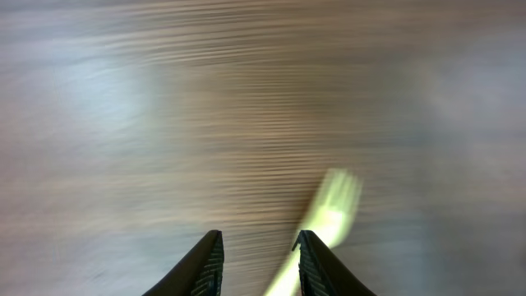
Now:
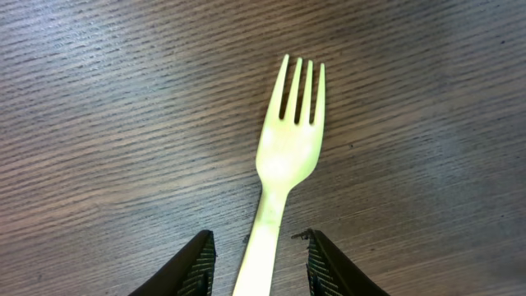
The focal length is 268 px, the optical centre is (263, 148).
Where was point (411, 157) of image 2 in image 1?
[401, 231]
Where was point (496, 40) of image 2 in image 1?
[455, 167]
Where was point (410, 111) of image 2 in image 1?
[404, 199]
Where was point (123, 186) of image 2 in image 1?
[202, 211]
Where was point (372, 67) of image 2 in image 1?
[386, 166]
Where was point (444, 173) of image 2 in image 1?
[421, 247]
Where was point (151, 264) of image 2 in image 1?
hidden
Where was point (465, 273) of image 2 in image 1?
out of view
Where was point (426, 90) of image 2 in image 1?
[415, 187]
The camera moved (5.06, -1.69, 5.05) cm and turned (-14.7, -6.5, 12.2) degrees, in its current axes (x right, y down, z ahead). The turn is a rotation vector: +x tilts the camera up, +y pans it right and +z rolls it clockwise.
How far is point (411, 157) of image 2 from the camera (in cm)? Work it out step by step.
Same point in image 1: (401, 231)
Lens distortion: small
Corrected for the turn = (401, 231) rotated by (14.7, 6.5, -12.2) degrees = (445, 128)
Disparity in x = 445 - 411 = 34 px
Pixels from centre = 445 - 263 = 182 px
Depth = (focal length * move right - pixels from centre * move ahead) / disparity = (268 * 5.06 - 182 * 5.05) / 34 = (1356.08 - 919.1) / 34 = 436.98 / 34 = 12.9 cm
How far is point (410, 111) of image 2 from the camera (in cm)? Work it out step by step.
Same point in image 1: (404, 199)
Lens distortion: small
Corrected for the turn = (404, 199) rotated by (14.7, 6.5, -12.2) degrees = (446, 95)
Disparity in x = 446 - 410 = 36 px
Pixels from centre = 446 - 263 = 183 px
Depth = (focal length * move right - pixels from centre * move ahead) / disparity = (268 * 5.06 - 183 * 5.05) / 36 = (1356.08 - 924.15) / 36 = 431.93 / 36 = 12.0 cm
